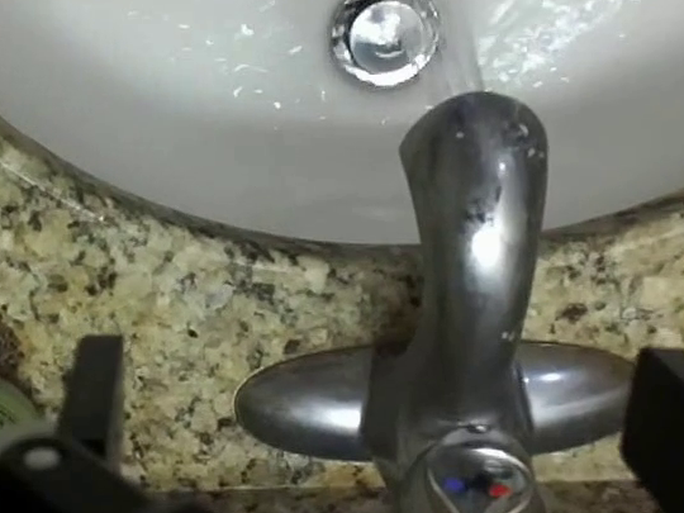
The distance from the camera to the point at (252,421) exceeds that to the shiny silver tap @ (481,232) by 0.101 metres.
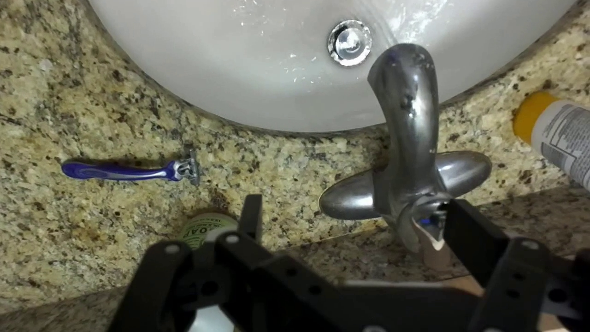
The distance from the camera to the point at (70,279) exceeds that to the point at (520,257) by 0.269 metres.
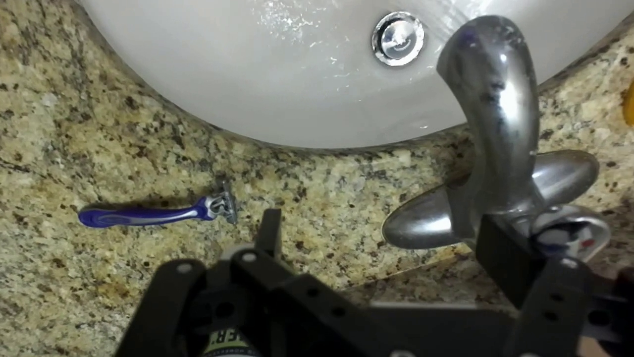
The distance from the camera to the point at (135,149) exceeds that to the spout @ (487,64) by 0.091 metres.
